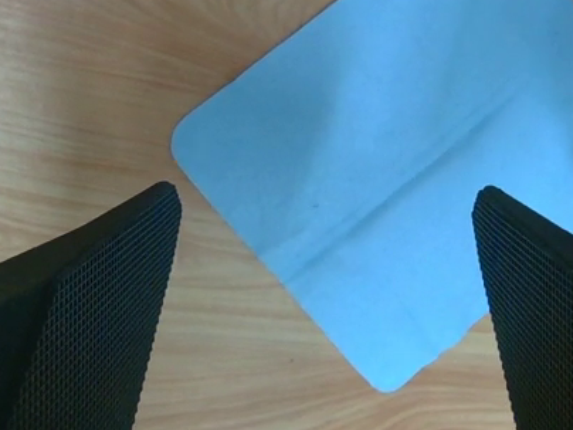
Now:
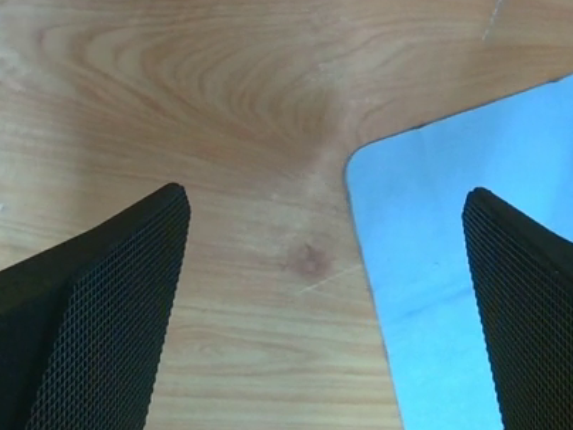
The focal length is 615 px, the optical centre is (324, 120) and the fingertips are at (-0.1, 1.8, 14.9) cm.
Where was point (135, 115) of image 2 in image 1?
[109, 9]
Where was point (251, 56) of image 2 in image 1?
out of view
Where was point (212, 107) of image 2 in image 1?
[189, 3]
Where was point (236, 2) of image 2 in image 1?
out of view
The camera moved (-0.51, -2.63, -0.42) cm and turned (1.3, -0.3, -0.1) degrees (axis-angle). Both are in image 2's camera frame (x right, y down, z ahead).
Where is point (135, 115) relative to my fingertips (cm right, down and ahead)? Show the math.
Match in image 1: (109, 9)
Lens distortion: small
Corrected for the turn = (109, 9) rotated by (-1.3, 0.3, 0.1) degrees = (114, 23)
Disparity in y = 23 - 115 = -92 px
Pixels from centre = 23 - 120 = -97 px
Depth = (focal length * move down - pixels from centre * move ahead) / disparity = (615 * (-2.63) - (-97) * (-0.42)) / (-92) = (-1617.45 - 40.74) / (-92) = -1658.19 / (-92) = 18.0 cm
Right of the camera = (x - centre x) * depth / focal length = (135 - 324) * 18.0 / 615 = -5.5 cm
Down from the camera = (y - centre y) * depth / focal length = (115 - 120) * 18.0 / 615 = -0.1 cm
From the fingertips = (right, down, depth) - fingertips = (-5.5, -0.1, 18.0) - (-0.1, 1.8, 14.9) = (-5.4, -1.9, 3.1) cm
Would the fingertips close on that exact spot? no
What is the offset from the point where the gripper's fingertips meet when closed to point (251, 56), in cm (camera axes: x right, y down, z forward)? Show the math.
Match in image 1: out of view, so can't triangulate
Depth by eye: about 18.4 cm
Right of the camera = (x - centre x) * depth / focal length = (251 - 324) * 18.4 / 615 = -2.2 cm
Down from the camera = (y - centre y) * depth / focal length = (56 - 120) * 18.4 / 615 = -1.9 cm
From the fingertips = (right, down, depth) - fingertips = (-2.2, -1.9, 18.4) - (-0.1, 1.8, 14.9) = (-2.1, -3.7, 3.5) cm
Would the fingertips close on that exact spot? no
